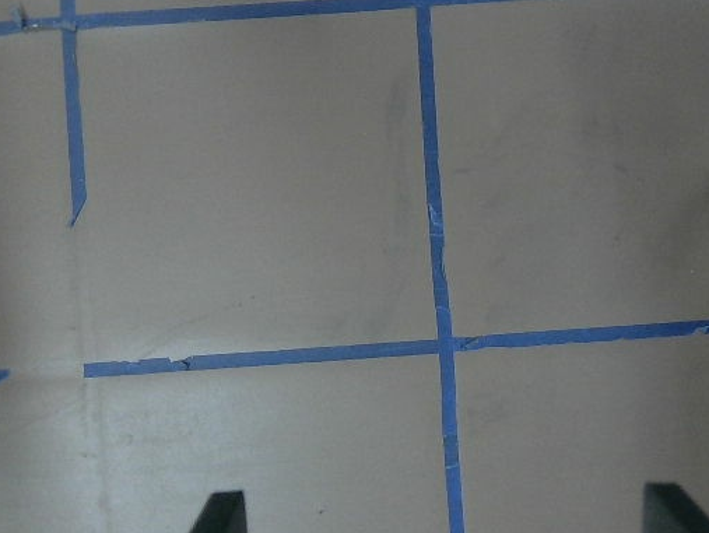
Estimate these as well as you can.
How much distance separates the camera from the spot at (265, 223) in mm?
The spot at (265, 223) sits about 454 mm away.

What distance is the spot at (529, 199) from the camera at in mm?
Around 445 mm.

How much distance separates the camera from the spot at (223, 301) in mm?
The spot at (223, 301) sits about 457 mm away.

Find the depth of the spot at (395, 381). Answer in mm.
Roughly 452 mm from the viewpoint.

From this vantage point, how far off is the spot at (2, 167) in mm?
About 462 mm from the camera.

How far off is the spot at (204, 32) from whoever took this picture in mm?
The depth is 454 mm.

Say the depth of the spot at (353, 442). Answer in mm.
About 454 mm.

